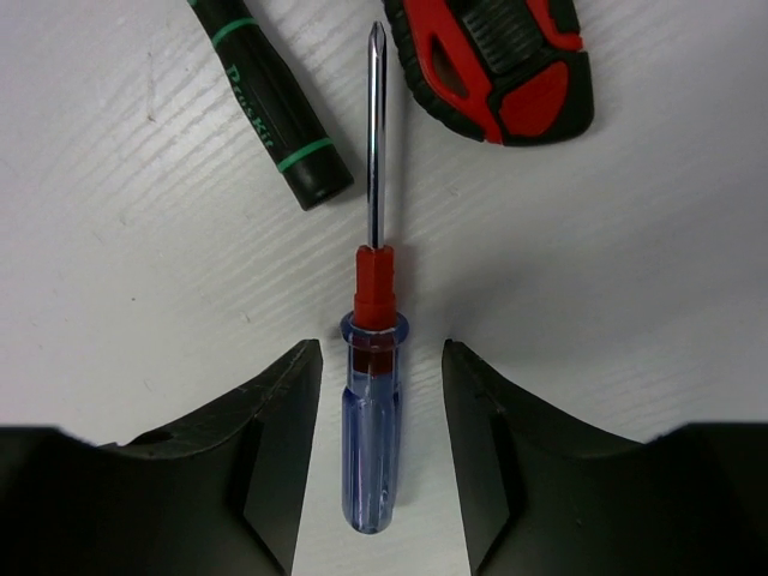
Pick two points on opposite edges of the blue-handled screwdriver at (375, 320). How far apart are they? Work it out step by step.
Physical span ≈ 15.5 cm
Edges: (375, 24), (375, 533)
Apparent span = 533 - 24 = 509 px
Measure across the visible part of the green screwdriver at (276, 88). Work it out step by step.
Physical span ≈ 1.6 cm
Edges: (243, 108), (295, 78)
Apparent span = sqrt((295 - 243)^2 + (108 - 78)^2) = 60 px
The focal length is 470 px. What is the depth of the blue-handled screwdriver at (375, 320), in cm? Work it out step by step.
Distance = focal length * physical span / apparent span = 470 * 15.5 / 509 = 14.3 cm
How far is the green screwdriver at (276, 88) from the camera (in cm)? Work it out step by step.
Distance = focal length * physical span / apparent span = 470 * 1.6 / 60 = 12.5 cm
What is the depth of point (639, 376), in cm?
13.9
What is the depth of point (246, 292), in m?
0.154
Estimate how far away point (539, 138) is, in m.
0.110
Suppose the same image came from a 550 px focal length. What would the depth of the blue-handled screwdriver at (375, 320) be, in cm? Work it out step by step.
Distance = focal length * physical span / apparent span = 550 * 15.5 / 509 = 16.7 cm
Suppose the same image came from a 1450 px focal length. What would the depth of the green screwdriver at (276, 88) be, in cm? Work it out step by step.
Distance = focal length * physical span / apparent span = 1450 * 1.6 / 60 = 38.7 cm
